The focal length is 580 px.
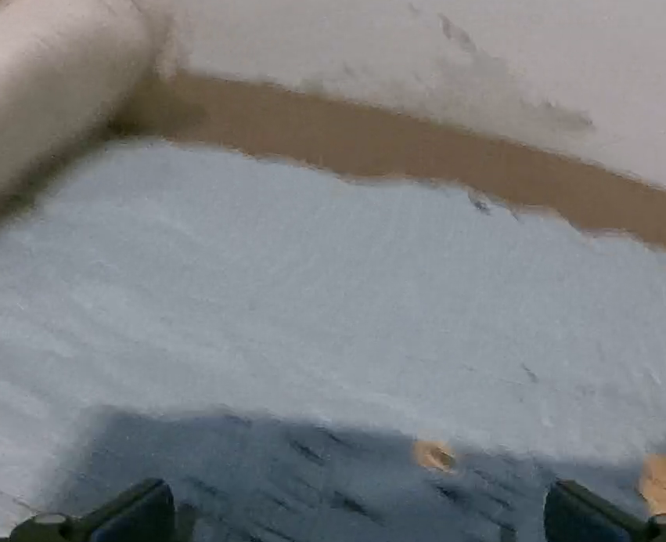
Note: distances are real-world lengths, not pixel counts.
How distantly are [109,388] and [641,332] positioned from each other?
37.0cm

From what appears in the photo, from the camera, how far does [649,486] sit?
230 mm

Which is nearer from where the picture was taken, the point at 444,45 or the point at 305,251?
the point at 305,251

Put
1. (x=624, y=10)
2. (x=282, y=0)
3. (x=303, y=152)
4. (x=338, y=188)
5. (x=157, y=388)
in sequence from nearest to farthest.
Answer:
(x=157, y=388) → (x=338, y=188) → (x=303, y=152) → (x=624, y=10) → (x=282, y=0)

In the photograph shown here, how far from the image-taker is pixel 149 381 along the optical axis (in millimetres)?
273

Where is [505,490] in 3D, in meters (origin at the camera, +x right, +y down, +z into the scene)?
(0.068, 0.086, 0.210)

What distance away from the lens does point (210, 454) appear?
0.597 feet

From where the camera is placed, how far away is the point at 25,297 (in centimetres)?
32.7

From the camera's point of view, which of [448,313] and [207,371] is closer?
[207,371]

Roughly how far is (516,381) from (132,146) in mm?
486

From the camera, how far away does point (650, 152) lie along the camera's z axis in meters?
1.240

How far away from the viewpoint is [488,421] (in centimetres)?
28.2

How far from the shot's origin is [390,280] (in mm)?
408

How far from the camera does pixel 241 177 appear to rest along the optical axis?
0.561 meters

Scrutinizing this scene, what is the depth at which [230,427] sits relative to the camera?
0.642 ft

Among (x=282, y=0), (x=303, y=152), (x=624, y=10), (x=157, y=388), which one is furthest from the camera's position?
(x=282, y=0)

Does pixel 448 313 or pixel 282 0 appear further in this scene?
pixel 282 0

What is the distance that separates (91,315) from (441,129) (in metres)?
1.038

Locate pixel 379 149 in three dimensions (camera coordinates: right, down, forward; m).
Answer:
(0.077, -0.208, 0.977)

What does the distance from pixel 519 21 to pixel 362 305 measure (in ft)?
3.683

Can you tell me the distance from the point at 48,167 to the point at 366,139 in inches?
24.48

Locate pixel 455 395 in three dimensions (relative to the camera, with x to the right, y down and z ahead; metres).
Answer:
(0.065, 0.066, 0.299)
